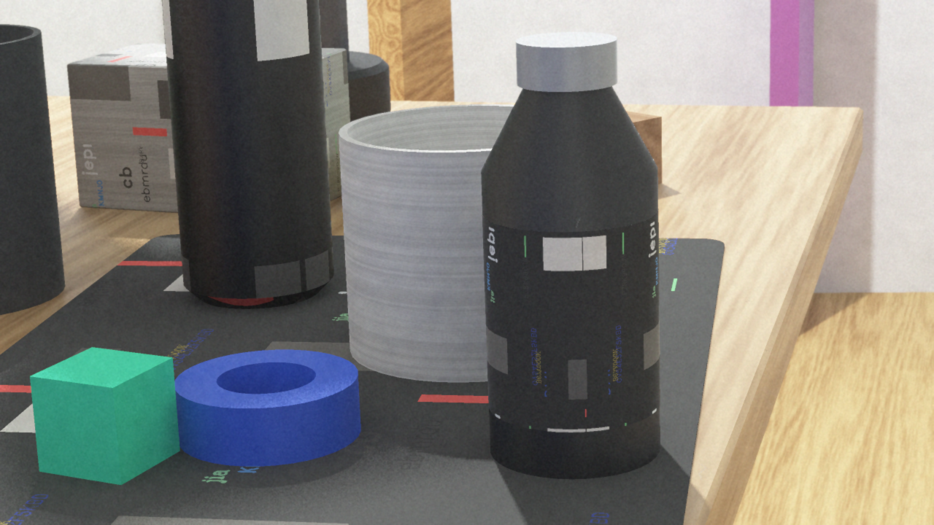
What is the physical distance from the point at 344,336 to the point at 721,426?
0.551ft

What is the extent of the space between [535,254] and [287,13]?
0.713ft

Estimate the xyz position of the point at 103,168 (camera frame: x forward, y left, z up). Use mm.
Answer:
(933, 179, 46)

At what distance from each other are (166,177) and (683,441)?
0.404 m

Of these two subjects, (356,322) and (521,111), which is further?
(356,322)

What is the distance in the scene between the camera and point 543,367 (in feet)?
1.832

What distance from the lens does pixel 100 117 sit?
0.926 m

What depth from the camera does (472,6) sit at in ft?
11.306

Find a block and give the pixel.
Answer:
(105, 415)

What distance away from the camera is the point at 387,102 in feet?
3.736

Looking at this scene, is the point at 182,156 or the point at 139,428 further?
the point at 182,156

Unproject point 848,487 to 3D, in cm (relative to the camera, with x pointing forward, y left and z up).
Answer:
(259.7, -52.5, -30.9)

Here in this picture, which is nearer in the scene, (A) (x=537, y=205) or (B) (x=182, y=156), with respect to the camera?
(A) (x=537, y=205)

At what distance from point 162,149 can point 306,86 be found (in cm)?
19.9

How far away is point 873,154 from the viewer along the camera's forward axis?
11.297 feet

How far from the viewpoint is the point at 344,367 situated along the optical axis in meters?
0.616

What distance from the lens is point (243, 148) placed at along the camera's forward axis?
2.398 feet

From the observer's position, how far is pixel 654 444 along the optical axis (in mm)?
578
